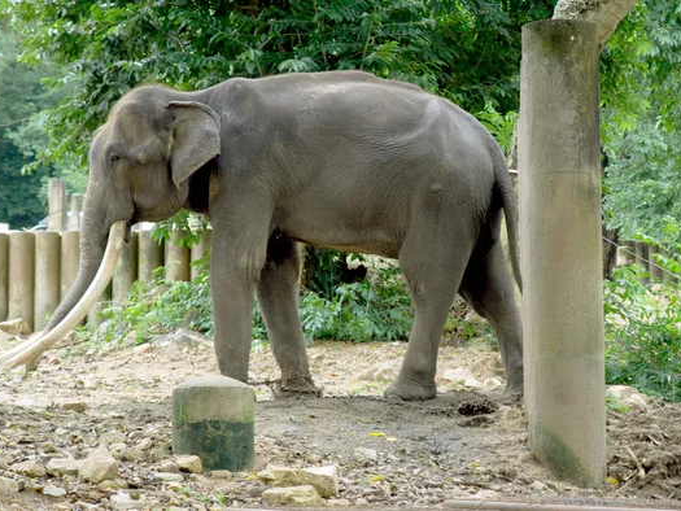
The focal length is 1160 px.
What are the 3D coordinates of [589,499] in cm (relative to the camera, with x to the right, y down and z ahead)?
(102, 100, 472)

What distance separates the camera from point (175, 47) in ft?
37.4

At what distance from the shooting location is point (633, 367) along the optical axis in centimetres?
846

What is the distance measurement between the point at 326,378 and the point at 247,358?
2.21m

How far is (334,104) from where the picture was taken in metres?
7.34

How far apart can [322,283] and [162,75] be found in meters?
2.61

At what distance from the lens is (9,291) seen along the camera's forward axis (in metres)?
13.3

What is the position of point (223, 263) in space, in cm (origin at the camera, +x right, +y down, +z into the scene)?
(-71, 5, 708)

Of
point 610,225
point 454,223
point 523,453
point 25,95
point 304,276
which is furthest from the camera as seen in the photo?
point 25,95

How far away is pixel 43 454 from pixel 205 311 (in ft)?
21.8

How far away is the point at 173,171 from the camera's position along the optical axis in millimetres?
7208

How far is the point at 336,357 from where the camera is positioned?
33.6 feet

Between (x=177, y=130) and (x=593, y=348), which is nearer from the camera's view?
(x=593, y=348)

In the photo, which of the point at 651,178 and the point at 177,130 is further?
the point at 651,178

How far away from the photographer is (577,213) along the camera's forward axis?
5.22m

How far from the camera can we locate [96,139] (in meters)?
7.56

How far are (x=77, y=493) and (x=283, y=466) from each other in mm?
994

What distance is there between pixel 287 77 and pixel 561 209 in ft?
9.30

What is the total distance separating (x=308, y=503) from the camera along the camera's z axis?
14.4ft

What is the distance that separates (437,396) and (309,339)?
329 cm

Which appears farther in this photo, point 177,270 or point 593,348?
point 177,270

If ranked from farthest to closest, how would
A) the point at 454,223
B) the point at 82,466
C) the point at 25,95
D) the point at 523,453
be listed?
the point at 25,95, the point at 454,223, the point at 523,453, the point at 82,466

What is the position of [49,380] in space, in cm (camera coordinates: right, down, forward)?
(-221, 95, 884)
